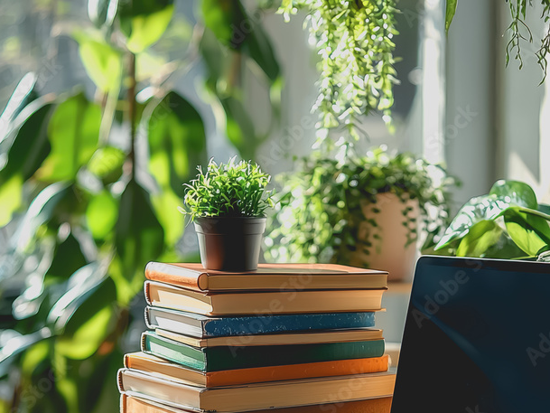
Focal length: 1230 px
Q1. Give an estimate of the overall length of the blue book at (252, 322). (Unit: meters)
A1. 0.217 m

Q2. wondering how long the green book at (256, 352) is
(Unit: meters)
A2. 0.225 m

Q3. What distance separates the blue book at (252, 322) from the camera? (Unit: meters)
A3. 1.154 m

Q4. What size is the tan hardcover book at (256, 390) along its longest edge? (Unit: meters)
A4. 0.257 m

